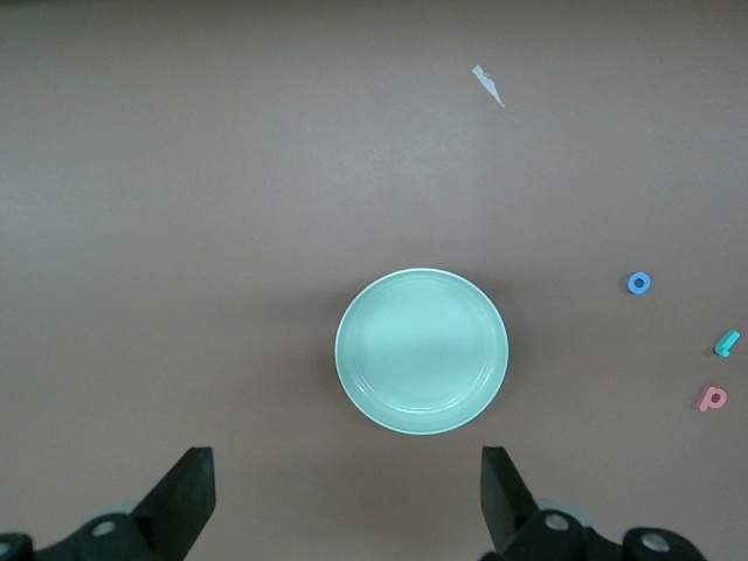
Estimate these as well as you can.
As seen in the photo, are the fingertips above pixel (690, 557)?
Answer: yes
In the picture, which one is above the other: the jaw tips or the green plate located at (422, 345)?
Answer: the green plate located at (422, 345)
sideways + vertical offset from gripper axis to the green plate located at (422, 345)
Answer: right by 6.3 centimetres, then down by 4.2 centimetres
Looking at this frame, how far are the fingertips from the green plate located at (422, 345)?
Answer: roughly 38.2 centimetres
